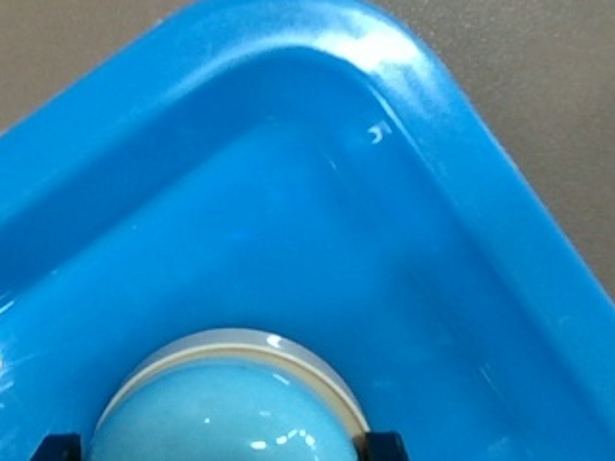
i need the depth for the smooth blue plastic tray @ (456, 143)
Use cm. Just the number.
14.4
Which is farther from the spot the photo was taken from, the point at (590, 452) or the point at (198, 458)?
point at (590, 452)
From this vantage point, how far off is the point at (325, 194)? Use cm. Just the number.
16.7
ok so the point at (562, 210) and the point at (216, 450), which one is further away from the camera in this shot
point at (562, 210)
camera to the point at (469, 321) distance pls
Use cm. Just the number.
16.5
